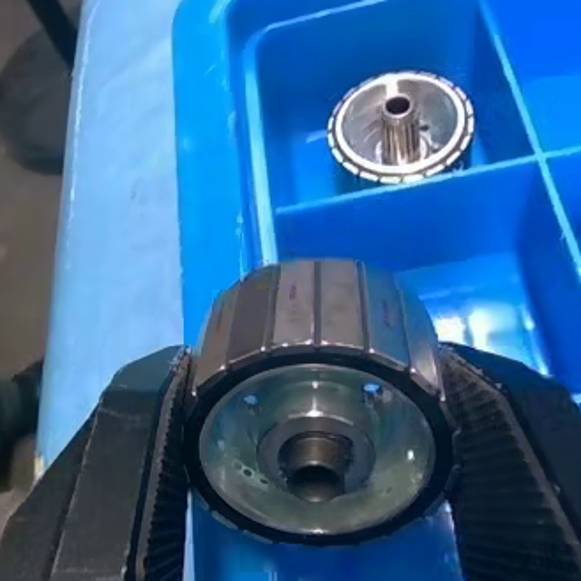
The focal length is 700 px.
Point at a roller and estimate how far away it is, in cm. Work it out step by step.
Position in the image: (401, 126)
Edge pixels: (330, 147), (471, 106)
Span in pixels = √((471 - 330)² + (147 - 106)²) = 147 px
Real span ≈ 3.3 cm
Depth = focal length · real span / span in pixels = 700 · 3.3 / 147 = 15.7 cm
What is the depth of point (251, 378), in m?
0.085
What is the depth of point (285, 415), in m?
0.086
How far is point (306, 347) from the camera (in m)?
0.084
